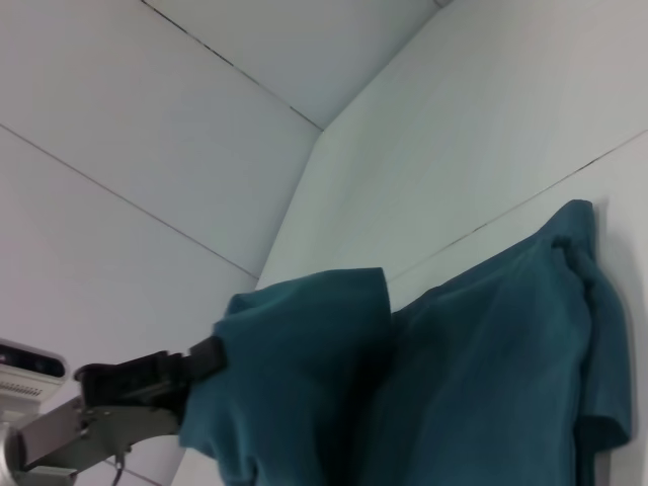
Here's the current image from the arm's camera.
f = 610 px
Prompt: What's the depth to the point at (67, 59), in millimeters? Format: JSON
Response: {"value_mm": 1027}

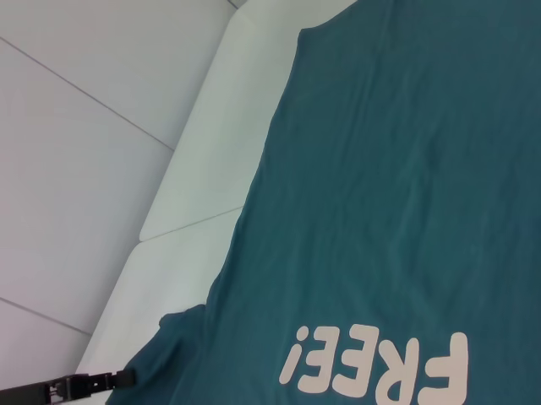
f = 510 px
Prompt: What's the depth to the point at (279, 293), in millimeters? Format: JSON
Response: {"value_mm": 496}

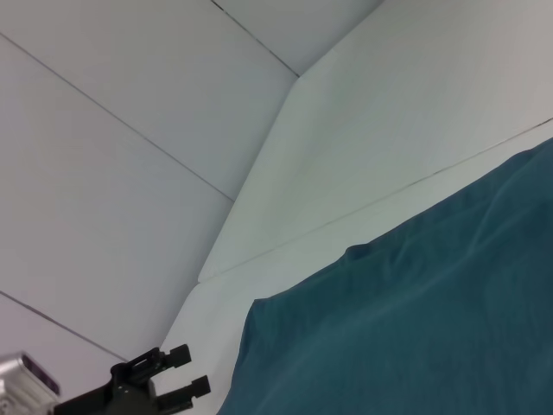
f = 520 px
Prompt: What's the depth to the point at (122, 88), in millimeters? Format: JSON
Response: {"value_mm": 1023}

